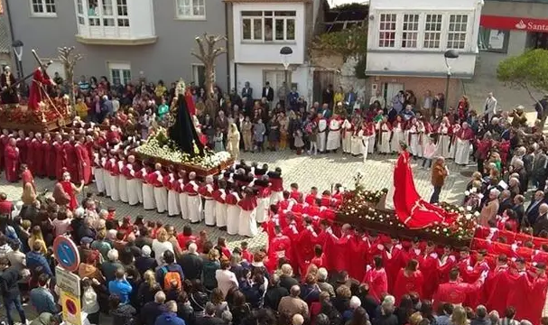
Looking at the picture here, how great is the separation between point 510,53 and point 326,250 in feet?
72.1

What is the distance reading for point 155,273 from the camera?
11.6 metres

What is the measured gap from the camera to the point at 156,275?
451 inches

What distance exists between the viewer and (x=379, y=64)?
84.4 feet

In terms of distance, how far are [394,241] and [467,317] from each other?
319 centimetres

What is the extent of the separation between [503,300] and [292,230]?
4.38 meters

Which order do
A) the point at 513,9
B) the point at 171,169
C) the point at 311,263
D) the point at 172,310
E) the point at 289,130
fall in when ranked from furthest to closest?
the point at 513,9 → the point at 289,130 → the point at 171,169 → the point at 311,263 → the point at 172,310

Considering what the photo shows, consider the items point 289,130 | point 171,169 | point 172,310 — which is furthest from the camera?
point 289,130

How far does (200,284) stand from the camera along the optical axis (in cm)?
1127

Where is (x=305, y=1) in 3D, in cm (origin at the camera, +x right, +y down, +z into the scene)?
(120, -625, 2495)

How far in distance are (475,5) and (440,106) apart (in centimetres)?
382

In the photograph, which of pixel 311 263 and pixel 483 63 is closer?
pixel 311 263

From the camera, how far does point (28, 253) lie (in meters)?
12.5

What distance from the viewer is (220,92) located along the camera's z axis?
26.1m

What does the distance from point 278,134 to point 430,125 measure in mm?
5020

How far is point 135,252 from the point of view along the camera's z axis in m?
11.9

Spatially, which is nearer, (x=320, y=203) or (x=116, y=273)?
(x=116, y=273)

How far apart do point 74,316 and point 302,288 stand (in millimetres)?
3897

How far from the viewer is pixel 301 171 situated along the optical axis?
20.6 m

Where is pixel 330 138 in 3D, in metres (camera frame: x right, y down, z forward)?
(1.91, -0.81, 21.99)

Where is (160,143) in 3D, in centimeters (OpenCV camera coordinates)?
(-333, -57, 1845)

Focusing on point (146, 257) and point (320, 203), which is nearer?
point (146, 257)

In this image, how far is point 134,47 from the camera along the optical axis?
27.9 meters
